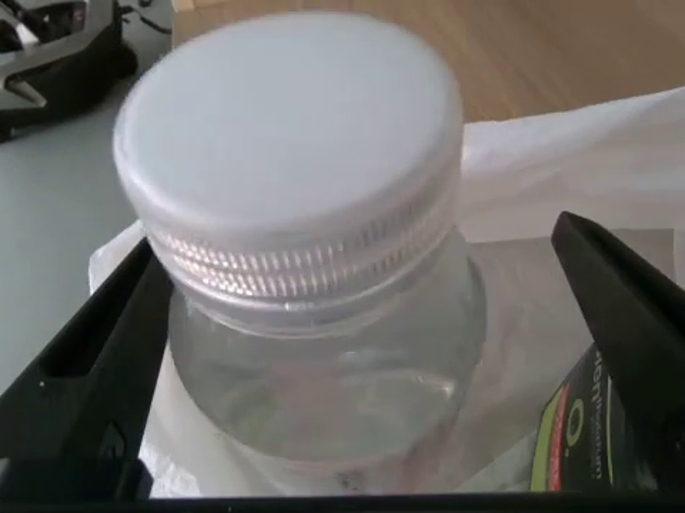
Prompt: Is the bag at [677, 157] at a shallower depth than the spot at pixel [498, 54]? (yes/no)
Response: Yes.

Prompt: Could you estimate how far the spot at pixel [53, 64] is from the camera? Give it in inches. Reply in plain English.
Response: It's roughly 57.9 inches from the lens.

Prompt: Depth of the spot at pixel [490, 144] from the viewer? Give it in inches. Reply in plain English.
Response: About 7.8 inches.

